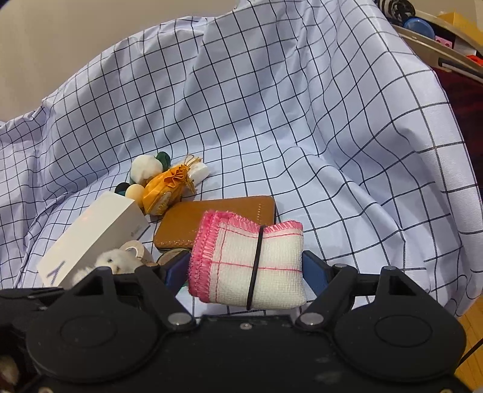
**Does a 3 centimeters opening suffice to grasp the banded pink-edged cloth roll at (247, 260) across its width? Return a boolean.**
False

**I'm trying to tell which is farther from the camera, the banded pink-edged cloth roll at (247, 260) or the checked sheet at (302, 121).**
checked sheet

